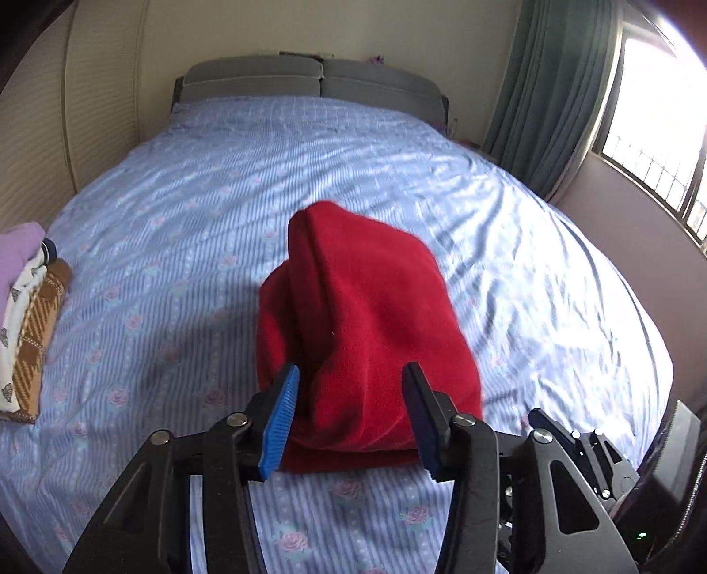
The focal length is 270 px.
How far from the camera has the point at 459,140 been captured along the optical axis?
1979 millimetres

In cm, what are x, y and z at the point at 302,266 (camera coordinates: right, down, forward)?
(-3.2, -2.2, 18.2)

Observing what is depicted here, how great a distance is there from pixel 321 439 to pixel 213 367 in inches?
5.63

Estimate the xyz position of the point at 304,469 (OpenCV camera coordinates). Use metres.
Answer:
(-0.035, 0.129, 0.176)

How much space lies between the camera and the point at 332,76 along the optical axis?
1.29 metres

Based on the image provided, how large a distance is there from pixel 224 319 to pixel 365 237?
6.33 inches

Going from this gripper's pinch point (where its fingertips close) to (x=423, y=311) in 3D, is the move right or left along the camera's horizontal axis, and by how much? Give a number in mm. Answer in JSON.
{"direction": "right", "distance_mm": 53}

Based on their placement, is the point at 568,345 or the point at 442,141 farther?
the point at 442,141

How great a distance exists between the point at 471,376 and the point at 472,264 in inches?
9.82

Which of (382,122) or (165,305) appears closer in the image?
(165,305)

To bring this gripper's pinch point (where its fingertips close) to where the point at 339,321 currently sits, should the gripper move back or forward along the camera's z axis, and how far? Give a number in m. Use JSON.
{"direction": "forward", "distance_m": 0.026}

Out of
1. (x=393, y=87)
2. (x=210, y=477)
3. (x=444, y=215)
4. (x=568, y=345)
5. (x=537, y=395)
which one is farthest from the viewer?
(x=393, y=87)

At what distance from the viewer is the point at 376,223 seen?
235 millimetres

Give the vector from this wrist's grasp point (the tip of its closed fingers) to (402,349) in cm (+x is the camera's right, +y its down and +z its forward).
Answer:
(3.4, -0.3, 4.1)

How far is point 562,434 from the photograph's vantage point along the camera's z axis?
0.471ft

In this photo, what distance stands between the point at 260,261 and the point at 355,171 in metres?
0.36

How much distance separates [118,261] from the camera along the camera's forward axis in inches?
10.85

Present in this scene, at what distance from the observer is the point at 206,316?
251 millimetres

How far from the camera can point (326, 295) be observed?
16.9 centimetres

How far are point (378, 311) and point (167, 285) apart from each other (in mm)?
246

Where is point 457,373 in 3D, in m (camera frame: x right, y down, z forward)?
(0.078, 0.053, 0.180)

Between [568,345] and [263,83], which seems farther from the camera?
[263,83]

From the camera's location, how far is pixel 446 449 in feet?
0.22

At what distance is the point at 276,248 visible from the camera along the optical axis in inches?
13.03

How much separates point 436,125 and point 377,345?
6.403 ft

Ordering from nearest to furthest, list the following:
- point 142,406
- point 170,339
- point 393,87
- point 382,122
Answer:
1. point 142,406
2. point 170,339
3. point 382,122
4. point 393,87

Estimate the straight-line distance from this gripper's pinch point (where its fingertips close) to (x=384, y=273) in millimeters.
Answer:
88
